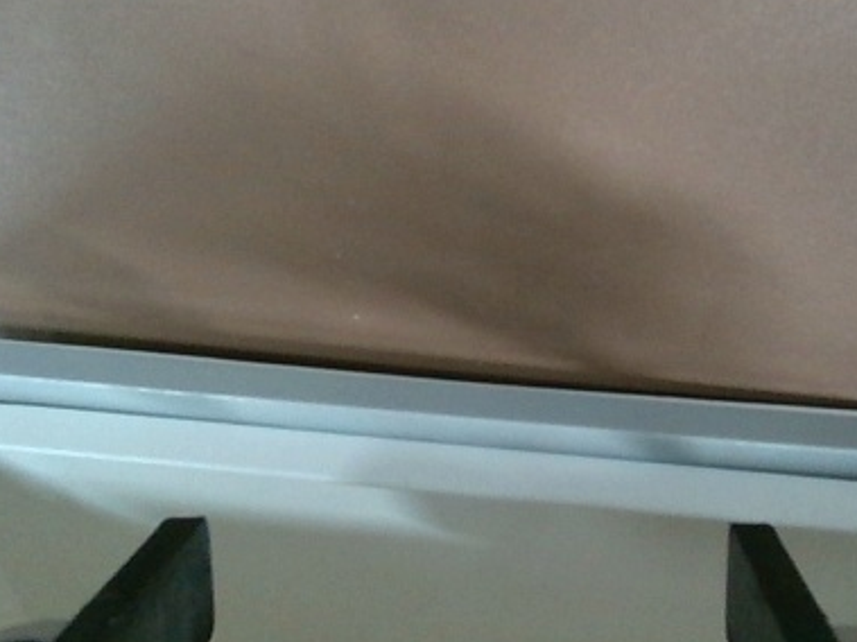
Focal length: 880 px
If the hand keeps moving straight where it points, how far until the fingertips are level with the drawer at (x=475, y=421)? Still 0.018 metres.
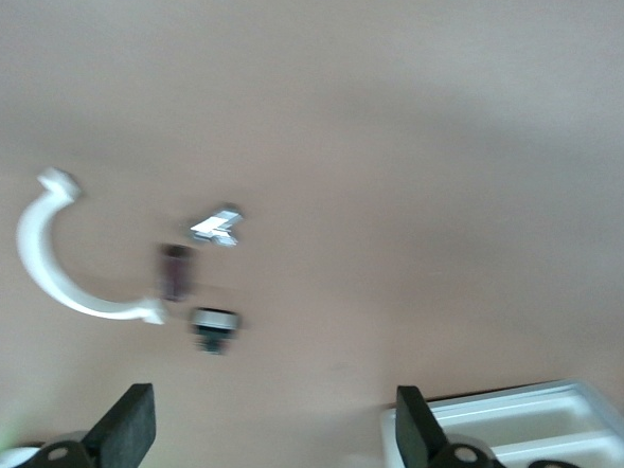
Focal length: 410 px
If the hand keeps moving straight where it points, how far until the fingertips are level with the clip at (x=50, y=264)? Still 0.308 metres.
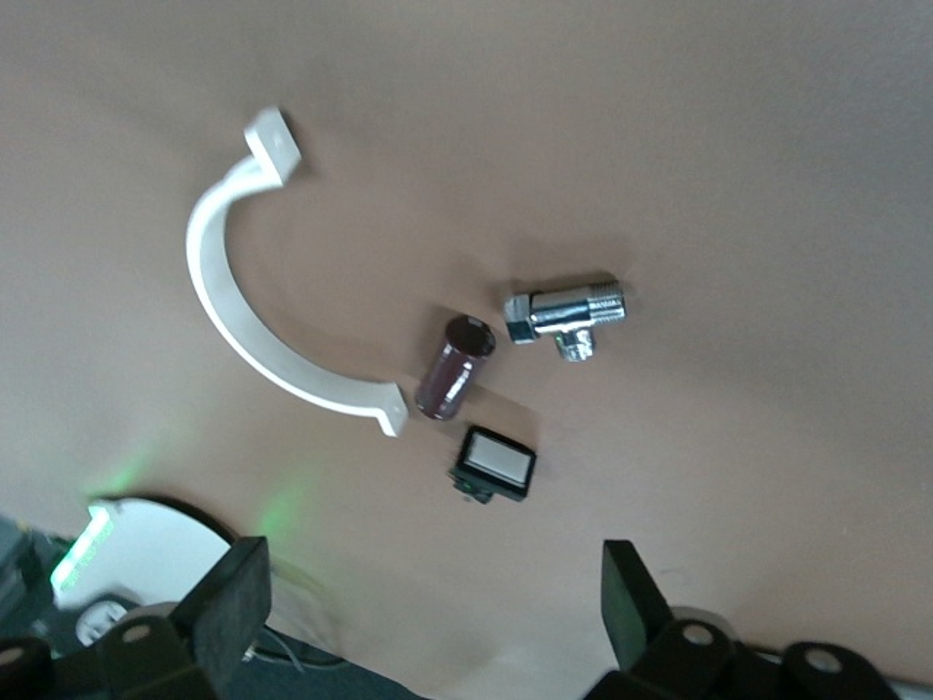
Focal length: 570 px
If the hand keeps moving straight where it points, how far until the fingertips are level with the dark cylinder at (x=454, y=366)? Still 0.146 metres.
